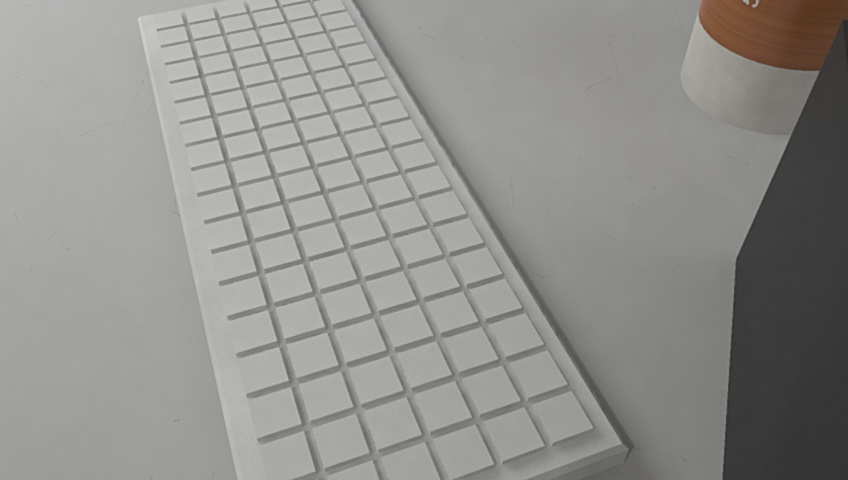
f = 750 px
quick q: the surface at (x=305, y=116) farther from cam than the keyboard at (x=352, y=264)?
Yep.
Work out whether the surface at (x=726, y=362) or the surface at (x=460, y=145) is the more distant one. Answer in a sentence.
I think the surface at (x=460, y=145).
what's the real distance the surface at (x=305, y=116) to the keyboard at (x=352, y=264)
[inches] Tell me briefly.
Roughly 4.1 inches.
Need the farther of the surface at (x=575, y=246) and the surface at (x=358, y=461) from the camera. Answer in a sentence.
It would be the surface at (x=575, y=246).
For my depth test, please say which of the surface at (x=197, y=55) and the surface at (x=462, y=393) is the farther object. Answer in a sentence.
The surface at (x=197, y=55) is further.
